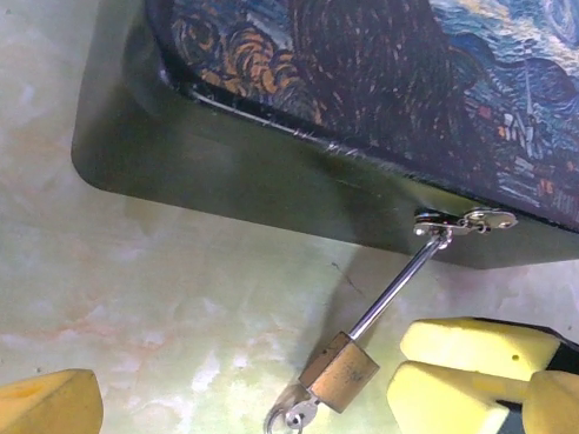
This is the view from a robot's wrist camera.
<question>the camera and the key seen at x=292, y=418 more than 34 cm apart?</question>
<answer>No.</answer>
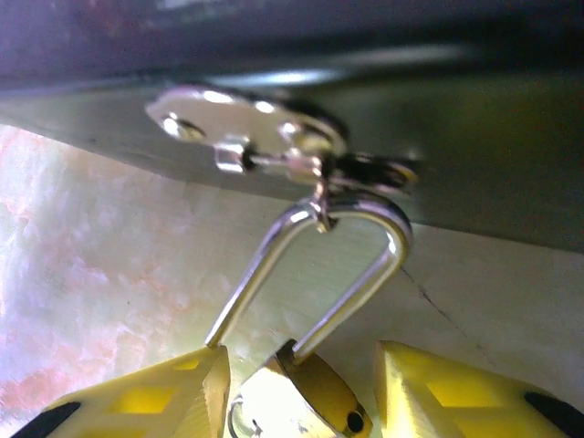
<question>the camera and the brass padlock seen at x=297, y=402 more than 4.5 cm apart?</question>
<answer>Yes.</answer>
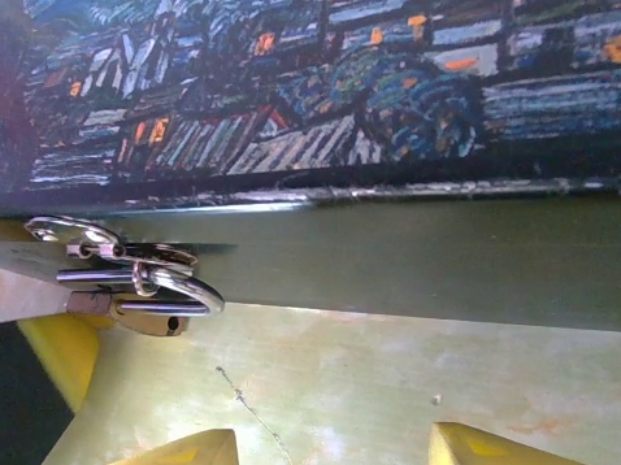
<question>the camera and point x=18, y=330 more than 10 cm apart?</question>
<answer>Yes.</answer>
